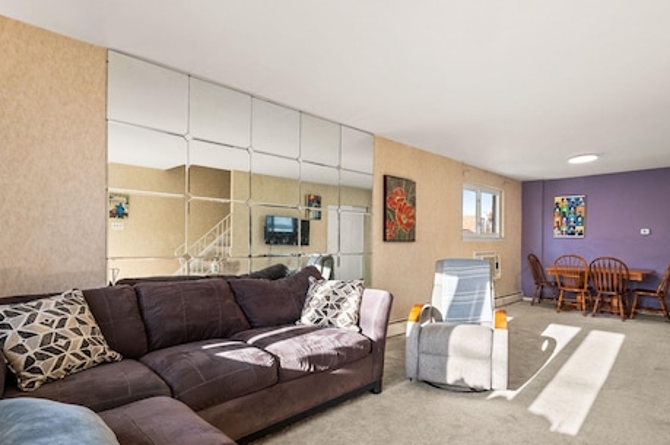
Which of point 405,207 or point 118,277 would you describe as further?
point 405,207

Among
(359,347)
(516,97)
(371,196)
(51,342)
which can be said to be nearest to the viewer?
(51,342)

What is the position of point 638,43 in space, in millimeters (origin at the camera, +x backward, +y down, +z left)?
(-2264, -1086, -1846)

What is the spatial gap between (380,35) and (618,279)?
5365mm

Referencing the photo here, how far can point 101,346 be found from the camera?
2172 millimetres

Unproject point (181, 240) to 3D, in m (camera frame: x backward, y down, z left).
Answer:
(-3.05, 0.14, 1.11)

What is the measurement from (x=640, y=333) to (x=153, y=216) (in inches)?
218

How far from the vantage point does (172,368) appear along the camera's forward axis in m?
2.07

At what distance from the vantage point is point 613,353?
368cm

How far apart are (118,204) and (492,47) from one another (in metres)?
2.63

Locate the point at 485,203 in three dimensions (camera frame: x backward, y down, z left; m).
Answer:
(-6.68, -0.32, -2.65)

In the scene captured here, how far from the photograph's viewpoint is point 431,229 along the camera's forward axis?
17.5ft

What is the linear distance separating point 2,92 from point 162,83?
88 centimetres

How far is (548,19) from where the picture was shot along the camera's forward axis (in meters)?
2.10

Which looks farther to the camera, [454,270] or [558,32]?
[454,270]

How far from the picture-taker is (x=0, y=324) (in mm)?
1952

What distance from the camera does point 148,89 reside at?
2.96 m

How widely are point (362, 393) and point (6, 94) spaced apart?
2.87 metres

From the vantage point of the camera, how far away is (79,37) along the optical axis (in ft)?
8.75

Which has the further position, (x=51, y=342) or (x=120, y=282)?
(x=120, y=282)

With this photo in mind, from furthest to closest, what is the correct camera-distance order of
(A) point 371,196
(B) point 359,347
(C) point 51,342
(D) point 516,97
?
(A) point 371,196, (D) point 516,97, (B) point 359,347, (C) point 51,342

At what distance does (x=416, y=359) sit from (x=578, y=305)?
15.0 ft

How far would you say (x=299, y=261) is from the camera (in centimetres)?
374
